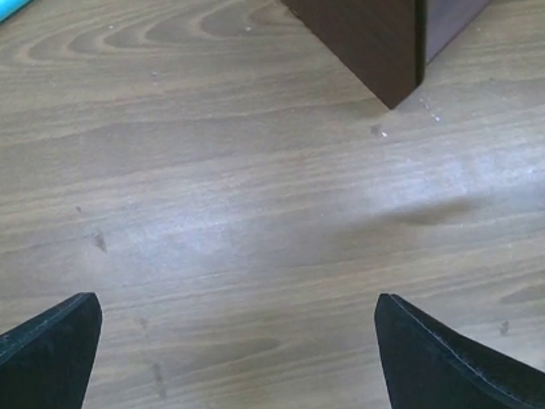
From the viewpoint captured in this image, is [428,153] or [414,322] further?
[428,153]

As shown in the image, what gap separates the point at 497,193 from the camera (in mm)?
351

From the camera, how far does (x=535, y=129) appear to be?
1.179 feet

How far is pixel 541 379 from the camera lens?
8.6 centimetres

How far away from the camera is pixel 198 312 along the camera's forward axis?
12.77 inches

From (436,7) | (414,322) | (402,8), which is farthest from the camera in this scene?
(436,7)

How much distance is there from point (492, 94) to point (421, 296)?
14.6 cm

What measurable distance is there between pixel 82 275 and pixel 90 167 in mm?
69

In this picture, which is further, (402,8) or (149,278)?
(149,278)

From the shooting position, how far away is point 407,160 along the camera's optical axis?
1.145 ft

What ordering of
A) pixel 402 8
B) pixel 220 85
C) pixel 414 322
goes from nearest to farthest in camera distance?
pixel 414 322 < pixel 402 8 < pixel 220 85

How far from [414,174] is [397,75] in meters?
0.069

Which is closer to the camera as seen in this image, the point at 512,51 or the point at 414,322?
the point at 414,322

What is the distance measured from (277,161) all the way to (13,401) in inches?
10.28

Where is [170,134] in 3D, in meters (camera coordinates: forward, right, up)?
(0.339, -0.066, 0.045)

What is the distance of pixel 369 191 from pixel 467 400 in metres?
0.263

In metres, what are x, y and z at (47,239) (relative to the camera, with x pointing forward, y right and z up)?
(0.324, -0.143, -0.022)

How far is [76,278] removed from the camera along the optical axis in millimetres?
322

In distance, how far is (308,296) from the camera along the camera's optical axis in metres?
0.331

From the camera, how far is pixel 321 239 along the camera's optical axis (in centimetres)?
33.7

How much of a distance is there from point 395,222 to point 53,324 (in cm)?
26.2

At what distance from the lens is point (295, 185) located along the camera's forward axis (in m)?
0.341

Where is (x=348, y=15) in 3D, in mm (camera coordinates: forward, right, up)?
(306, 43, 108)
